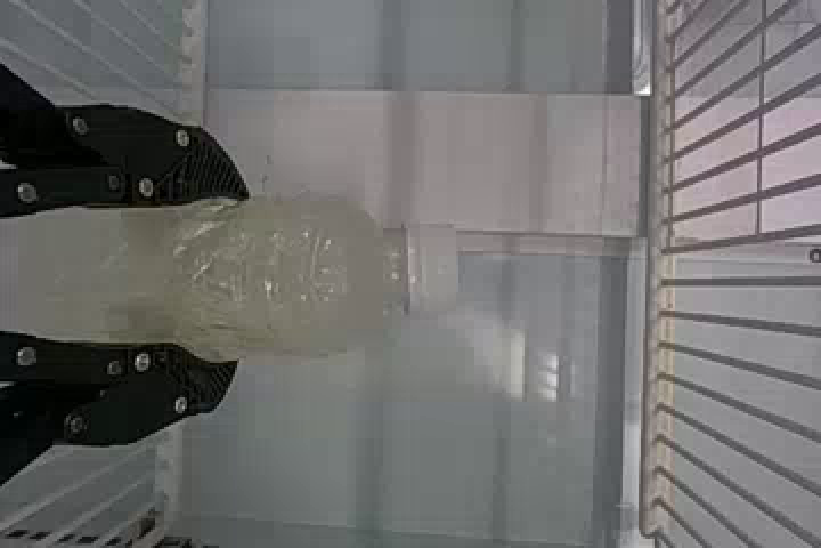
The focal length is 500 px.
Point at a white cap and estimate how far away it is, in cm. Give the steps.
Location: (429, 238)
Endpoints: (432, 227), (432, 313)
Apparent size = 313 − 227 = 86 px
Real size ≈ 2.9 cm
Depth = focal length × real size / apparent size = 500 × 2.9 / 86 = 16.9 cm
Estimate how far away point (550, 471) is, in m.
0.296
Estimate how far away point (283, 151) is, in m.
0.301
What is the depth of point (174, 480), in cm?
29.5
